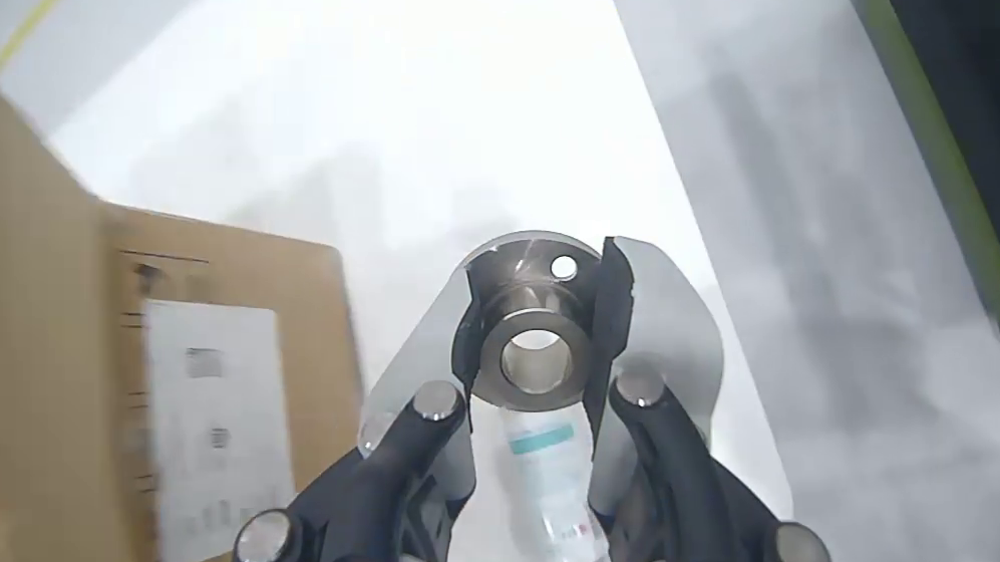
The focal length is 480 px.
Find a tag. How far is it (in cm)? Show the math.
Position in the image: (216, 389)
Endpoints: (210, 305), (229, 551)
Span in pixels = sqrt((229 - 210)^2 + (551 - 305)^2) = 247 px
Actual span: about 12.7 cm
Depth = focal length * actual span / span in pixels = 480 * 12.7 / 247 = 24.7 cm
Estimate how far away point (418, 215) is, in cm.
34.0
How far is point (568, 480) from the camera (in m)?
0.255
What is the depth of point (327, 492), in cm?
7.9
